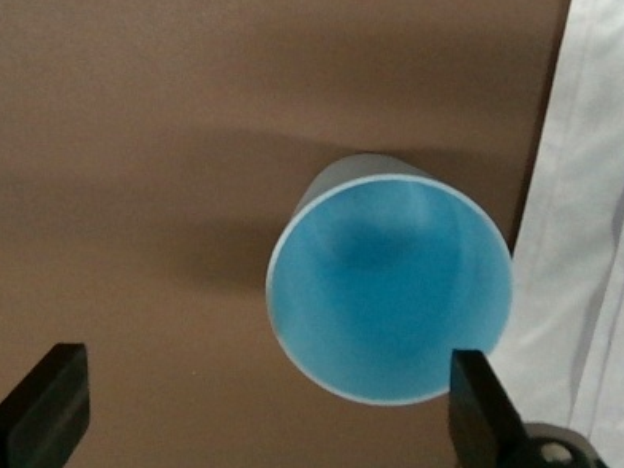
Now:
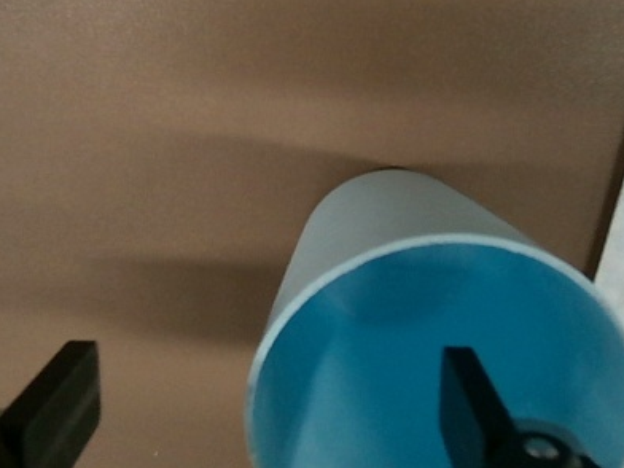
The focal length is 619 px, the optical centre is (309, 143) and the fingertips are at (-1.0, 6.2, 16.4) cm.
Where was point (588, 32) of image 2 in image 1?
[505, 55]
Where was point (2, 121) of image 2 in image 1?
[87, 120]
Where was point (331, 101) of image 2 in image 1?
[325, 105]
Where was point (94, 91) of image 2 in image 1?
[154, 98]
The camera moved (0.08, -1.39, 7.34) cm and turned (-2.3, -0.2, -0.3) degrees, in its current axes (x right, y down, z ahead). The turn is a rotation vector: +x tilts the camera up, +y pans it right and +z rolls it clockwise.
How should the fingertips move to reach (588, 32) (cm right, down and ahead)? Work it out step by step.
Same point in image 1: (505, 55)
Lens distortion: small
With the camera's turn undone = (505, 55) rotated by (2.3, 0.2, 0.3) degrees = (509, 30)
Shift in x = 509 - 588 = -79 px
Pixels from centre = 509 - 309 = 200 px
Depth = (focal length · move right - pixels from centre · move ahead) / shift = (619 · 0.08 - 200 · 7.34) / (-79) = (49.52 - 1468) / (-79) = -1418.48 / (-79) = 18.0 cm
Right of the camera = (x - centre x) · depth / focal length = (588 - 309) · 18.0 / 619 = 8.1 cm
Down from the camera = (y - centre y) · depth / focal length = (32 - 143) · 18.0 / 619 = -3.2 cm
From the fingertips = (right, down, depth) - fingertips = (8.1, -3.2, 18.0) - (-1.0, 6.2, 16.4) = (9.1, -9.4, 1.6) cm
Between the fingers? no
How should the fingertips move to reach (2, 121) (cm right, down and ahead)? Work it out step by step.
Same point in image 1: (87, 120)
Lens distortion: small
With the camera's turn undone = (87, 120) rotated by (2.3, 0.2, 0.3) degrees = (89, 94)
Shift in x = 89 - 2 = 87 px
Pixels from centre = 89 - 309 = -220 px
Depth = (focal length · move right - pixels from centre · move ahead) / shift = (619 · 0.08 - (-220) · 7.34) / 87 = (49.52 - (-1614.8)) / 87 = 1664.32 / 87 = 19.1 cm
Right of the camera = (x - centre x) · depth / focal length = (2 - 309) · 19.1 / 619 = -9.5 cm
Down from the camera = (y - centre y) · depth / focal length = (121 - 143) · 19.1 / 619 = -0.7 cm
From the fingertips = (right, down, depth) - fingertips = (-9.5, -0.7, 19.1) - (-1.0, 6.2, 16.4) = (-8.5, -6.9, 2.7) cm
Between the fingers? no
